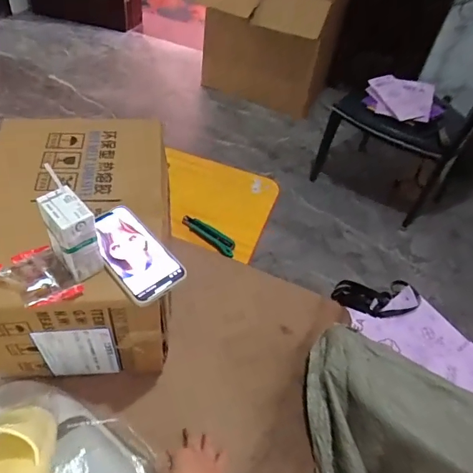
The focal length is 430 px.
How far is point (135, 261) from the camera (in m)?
0.583
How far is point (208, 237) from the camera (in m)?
0.942
